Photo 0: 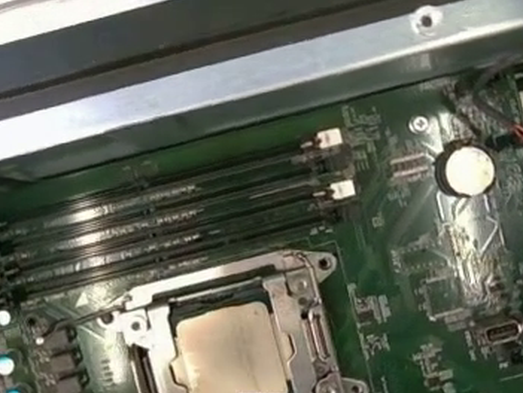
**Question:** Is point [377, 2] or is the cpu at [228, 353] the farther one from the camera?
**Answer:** The cpu at [228, 353], by depth.

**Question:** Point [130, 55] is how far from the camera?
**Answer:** That's 0.097 meters.

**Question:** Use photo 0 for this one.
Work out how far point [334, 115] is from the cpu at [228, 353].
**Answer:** They're about 0.109 meters apart.

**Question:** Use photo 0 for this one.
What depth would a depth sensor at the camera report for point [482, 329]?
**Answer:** I'd say 0.253 meters.

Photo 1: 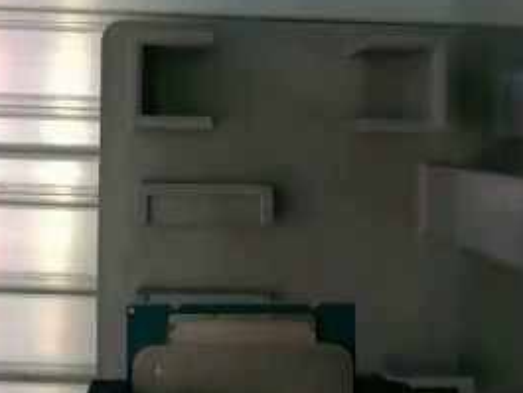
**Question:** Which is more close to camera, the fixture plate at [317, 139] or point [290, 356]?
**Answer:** It looks like point [290, 356] is nearer.

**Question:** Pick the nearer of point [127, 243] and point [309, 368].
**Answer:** Pretty sure it's point [309, 368].

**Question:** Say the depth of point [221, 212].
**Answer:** Point [221, 212] sits about 0.337 meters away.

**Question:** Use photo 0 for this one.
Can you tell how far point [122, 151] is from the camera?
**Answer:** I'd estimate 0.243 meters.

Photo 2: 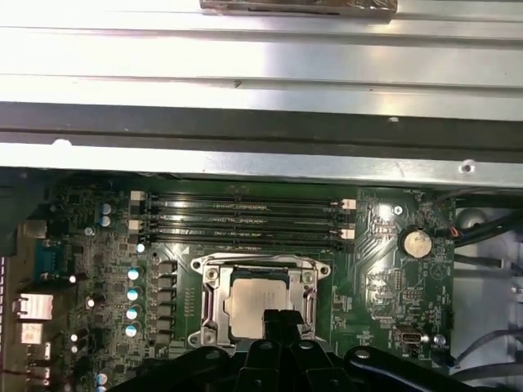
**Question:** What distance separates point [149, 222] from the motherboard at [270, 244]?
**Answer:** ~0.090 meters

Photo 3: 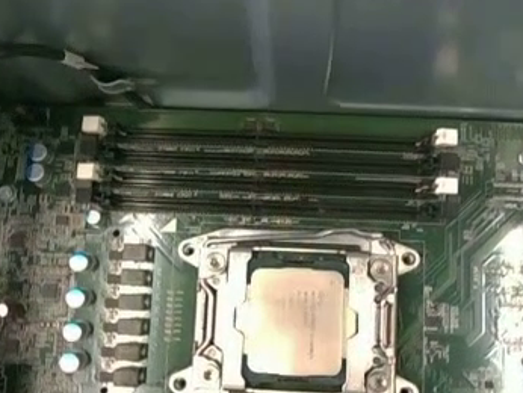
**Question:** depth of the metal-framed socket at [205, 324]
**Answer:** Approximately 0.253 meters.

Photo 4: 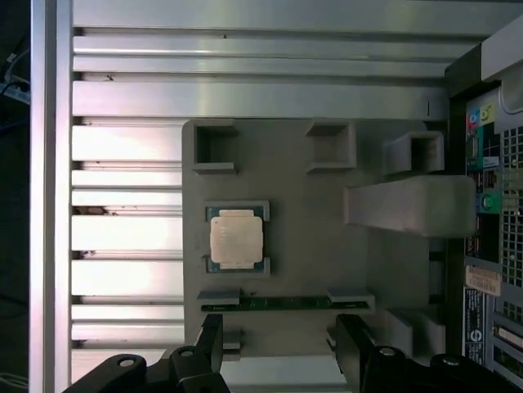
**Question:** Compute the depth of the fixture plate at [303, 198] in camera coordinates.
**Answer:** About 0.282 meters.

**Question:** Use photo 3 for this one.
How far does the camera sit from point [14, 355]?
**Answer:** I'd estimate 0.259 meters.

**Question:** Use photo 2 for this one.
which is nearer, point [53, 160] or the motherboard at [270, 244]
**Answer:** Going with point [53, 160].

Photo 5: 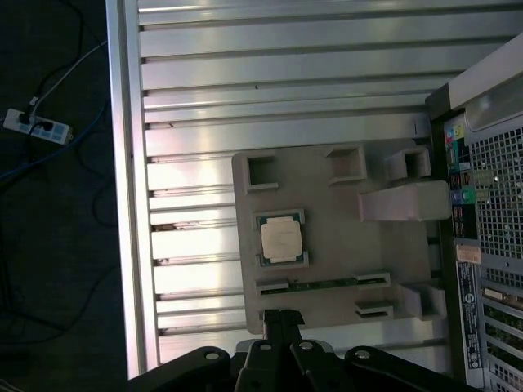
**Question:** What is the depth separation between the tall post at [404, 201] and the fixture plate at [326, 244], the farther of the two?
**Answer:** By about 0.115 meters.

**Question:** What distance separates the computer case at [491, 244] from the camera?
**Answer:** Maybe 0.308 meters.

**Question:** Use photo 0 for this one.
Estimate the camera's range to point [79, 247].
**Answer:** 0.248 meters or so.

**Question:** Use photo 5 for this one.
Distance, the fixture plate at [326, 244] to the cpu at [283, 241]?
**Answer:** They're about 0.053 meters apart.

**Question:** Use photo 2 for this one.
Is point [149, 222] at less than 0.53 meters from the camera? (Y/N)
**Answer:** Y

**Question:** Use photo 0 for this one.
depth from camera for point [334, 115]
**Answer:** The camera is 0.251 meters from point [334, 115].

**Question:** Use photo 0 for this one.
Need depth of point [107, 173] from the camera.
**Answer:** 0.248 meters, roughly.

